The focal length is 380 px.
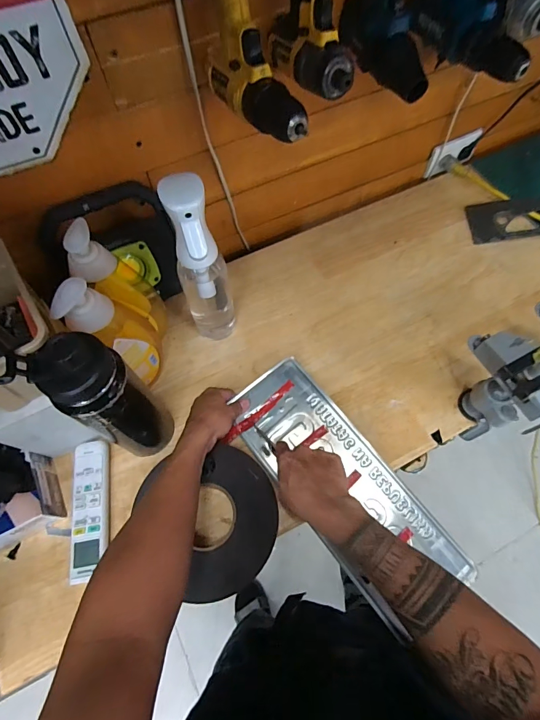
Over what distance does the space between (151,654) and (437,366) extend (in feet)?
1.741

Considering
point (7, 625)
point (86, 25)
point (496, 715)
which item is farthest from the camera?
point (7, 625)

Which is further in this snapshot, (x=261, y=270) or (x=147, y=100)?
(x=261, y=270)

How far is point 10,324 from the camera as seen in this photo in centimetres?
44.8

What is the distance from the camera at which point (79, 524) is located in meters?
0.494

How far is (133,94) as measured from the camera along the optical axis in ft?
1.499

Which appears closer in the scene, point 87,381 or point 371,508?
point 87,381

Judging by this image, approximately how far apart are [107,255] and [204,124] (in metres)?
0.226

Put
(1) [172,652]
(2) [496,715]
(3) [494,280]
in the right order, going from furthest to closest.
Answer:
(1) [172,652] → (3) [494,280] → (2) [496,715]

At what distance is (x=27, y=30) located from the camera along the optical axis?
0.366 meters

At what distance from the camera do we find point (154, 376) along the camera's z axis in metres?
0.577

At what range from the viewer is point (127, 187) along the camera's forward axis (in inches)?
22.16

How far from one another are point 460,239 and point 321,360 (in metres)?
0.379

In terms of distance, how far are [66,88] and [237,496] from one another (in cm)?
52.7

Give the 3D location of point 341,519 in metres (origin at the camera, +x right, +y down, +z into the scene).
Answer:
(0.073, 0.161, 0.382)

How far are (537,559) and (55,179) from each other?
1.608 meters

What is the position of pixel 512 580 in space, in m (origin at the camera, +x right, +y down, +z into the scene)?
(0.754, 0.685, 1.176)

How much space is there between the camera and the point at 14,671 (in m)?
0.450

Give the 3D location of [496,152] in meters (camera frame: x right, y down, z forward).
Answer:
(0.511, -0.469, 0.853)

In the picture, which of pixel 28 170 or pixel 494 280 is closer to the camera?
pixel 28 170

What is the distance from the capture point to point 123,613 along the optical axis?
0.294 m

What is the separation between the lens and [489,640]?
0.303 m

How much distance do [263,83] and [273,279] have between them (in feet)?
1.063
